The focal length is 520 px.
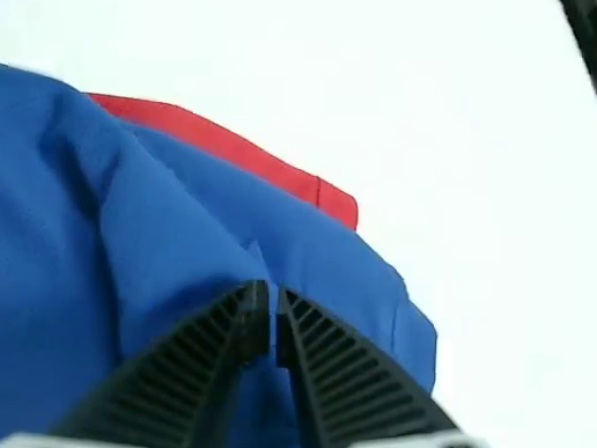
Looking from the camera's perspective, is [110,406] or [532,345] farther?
[532,345]

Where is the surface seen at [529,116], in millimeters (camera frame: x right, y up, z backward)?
(109, 51, -247)

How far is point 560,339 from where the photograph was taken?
234 millimetres

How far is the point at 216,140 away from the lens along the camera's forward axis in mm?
185

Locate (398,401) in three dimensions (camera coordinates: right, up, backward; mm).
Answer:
(18, -31, -92)

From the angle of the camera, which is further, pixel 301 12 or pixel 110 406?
pixel 301 12

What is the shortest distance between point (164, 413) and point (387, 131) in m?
0.165

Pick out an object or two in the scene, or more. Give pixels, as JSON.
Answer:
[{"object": "red shirt", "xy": [262, 171]}]

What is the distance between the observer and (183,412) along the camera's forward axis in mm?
89

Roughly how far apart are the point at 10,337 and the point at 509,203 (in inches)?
7.95

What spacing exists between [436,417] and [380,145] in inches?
5.91

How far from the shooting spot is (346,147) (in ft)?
0.713

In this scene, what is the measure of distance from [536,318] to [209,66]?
176mm

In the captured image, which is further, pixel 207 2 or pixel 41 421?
pixel 207 2

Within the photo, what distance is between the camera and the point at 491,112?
0.241m

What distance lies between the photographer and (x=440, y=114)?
0.234 m

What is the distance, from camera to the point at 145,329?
0.137 metres

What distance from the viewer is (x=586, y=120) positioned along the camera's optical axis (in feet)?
0.842
